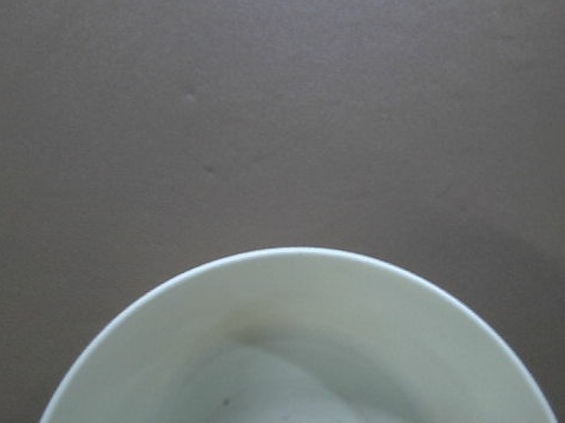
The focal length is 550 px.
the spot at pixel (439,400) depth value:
6 inches
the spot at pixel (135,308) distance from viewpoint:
6 inches
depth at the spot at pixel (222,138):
7 inches
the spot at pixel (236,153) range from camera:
7 inches
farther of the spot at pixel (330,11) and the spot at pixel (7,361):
the spot at pixel (330,11)
